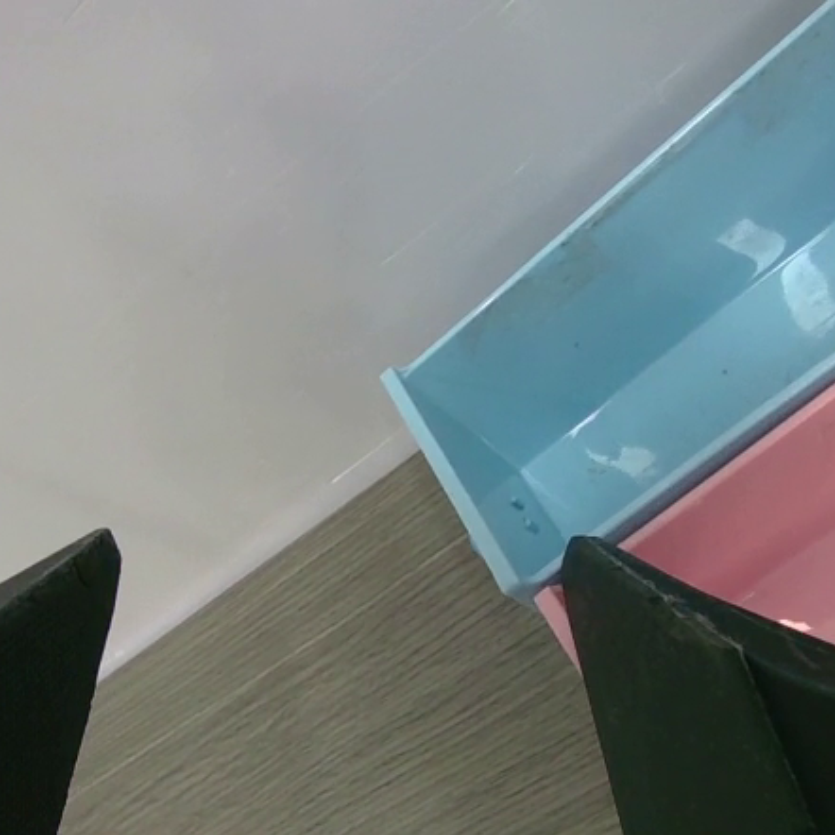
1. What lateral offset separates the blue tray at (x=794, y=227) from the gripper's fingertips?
It's 12.6 cm right.
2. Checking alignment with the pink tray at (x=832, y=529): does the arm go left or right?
Right, judging by the image.
